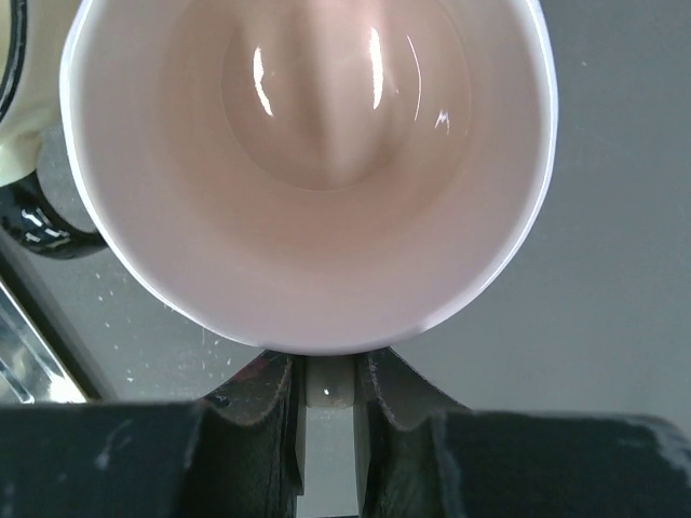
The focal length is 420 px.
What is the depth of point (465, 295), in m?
0.091
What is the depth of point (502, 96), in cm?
9.2
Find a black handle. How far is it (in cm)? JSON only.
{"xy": [29, 218], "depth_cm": 10.5}
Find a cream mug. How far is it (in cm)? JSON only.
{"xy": [315, 173], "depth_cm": 15.7}
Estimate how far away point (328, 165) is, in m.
0.156
